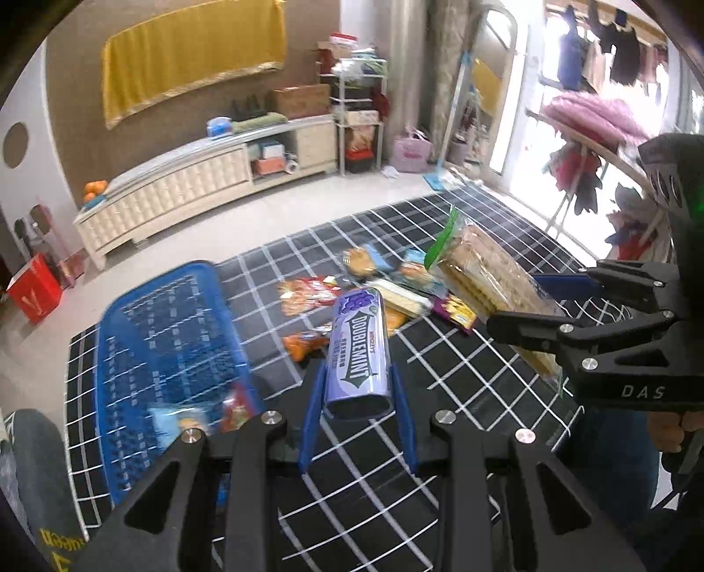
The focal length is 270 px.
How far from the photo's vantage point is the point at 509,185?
1.630 metres

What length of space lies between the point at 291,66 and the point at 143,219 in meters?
1.327

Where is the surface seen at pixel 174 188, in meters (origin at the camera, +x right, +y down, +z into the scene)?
(-0.989, -0.575, 1.147)

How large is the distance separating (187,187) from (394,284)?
1.378m

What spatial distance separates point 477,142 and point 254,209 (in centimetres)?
222.7

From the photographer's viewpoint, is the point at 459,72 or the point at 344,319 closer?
the point at 344,319

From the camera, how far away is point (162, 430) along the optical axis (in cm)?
21.6

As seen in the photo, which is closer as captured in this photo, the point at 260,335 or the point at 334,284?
the point at 260,335

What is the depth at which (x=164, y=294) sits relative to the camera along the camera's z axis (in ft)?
0.884

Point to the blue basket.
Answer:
(168,335)

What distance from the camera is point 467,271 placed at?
136mm

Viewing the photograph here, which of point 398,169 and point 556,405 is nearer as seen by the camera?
point 556,405

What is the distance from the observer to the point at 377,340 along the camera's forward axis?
0.372ft

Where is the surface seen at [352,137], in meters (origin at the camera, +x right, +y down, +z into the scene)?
(-0.021, -1.005, 1.520)

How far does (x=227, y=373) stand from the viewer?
1.053 feet

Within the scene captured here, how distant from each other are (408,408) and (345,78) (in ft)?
5.707

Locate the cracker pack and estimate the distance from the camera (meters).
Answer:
(488, 282), 0.137 meters

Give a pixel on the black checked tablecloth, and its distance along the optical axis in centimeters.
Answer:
[463,396], 30.4 centimeters

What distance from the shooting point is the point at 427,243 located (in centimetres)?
51.0

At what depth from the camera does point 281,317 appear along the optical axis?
0.385 meters

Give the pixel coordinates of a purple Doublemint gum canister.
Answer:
[358, 352]
